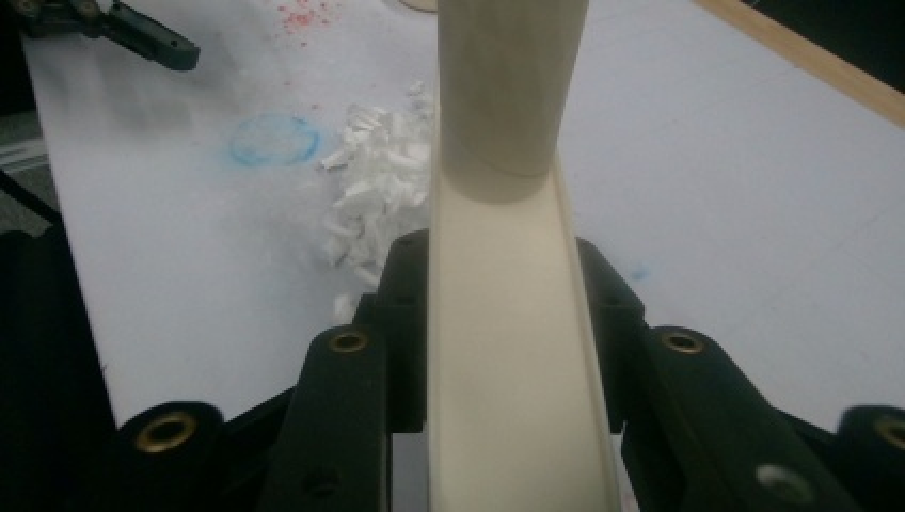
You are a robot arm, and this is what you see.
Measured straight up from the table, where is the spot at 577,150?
0.0 cm
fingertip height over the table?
9.1 cm
